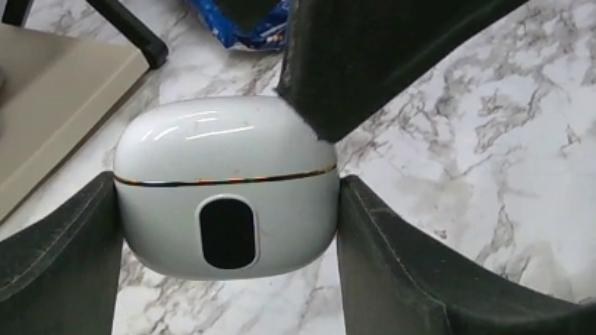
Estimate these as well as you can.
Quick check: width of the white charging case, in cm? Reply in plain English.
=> The white charging case is roughly 5.1 cm across.
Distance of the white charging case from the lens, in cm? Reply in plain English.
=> Measured from the camera, the white charging case is 12.9 cm away.
